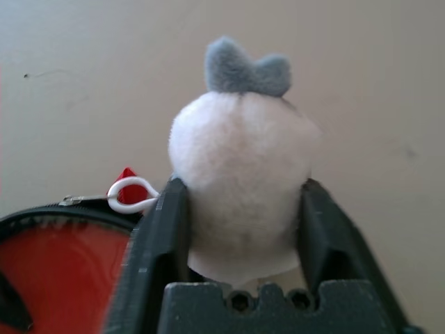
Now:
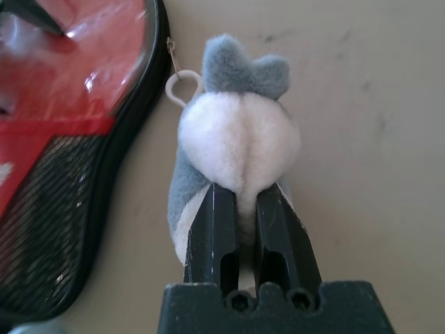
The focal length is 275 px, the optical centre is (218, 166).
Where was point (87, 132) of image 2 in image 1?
out of view
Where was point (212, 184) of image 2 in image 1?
moved
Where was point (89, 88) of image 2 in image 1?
out of view
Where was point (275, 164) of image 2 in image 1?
moved
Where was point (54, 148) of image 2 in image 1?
out of view
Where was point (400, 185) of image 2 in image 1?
out of view
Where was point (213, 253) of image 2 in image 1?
on the gripper
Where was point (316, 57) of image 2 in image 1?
out of view
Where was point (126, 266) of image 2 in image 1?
out of view
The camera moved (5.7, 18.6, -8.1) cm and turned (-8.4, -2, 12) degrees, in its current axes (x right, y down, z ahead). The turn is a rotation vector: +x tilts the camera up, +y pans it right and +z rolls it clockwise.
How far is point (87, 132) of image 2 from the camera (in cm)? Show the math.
Same point in image 1: out of view, so can't triangulate
Depth: about 19.2 cm
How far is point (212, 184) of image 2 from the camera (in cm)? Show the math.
Same point in image 1: it moved, so can't triangulate
Depth: about 10.8 cm
